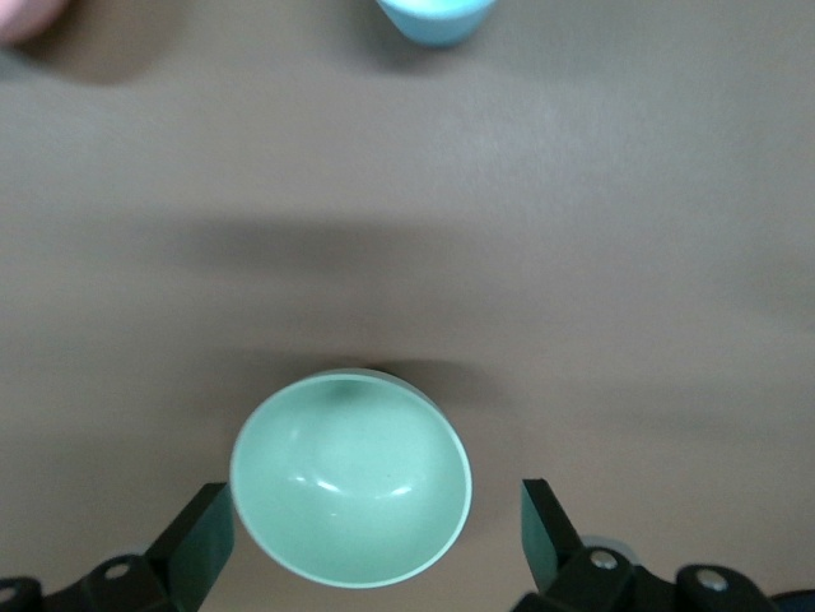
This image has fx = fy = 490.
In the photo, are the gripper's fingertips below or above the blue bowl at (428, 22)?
Below.
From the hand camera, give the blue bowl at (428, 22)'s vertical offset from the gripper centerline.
Up 17 cm.
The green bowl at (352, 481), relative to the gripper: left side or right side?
Left.
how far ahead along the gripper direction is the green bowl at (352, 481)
15 cm.
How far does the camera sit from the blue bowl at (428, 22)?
21 cm.
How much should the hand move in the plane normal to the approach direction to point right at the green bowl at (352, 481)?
Left 3 cm, down 7 cm.
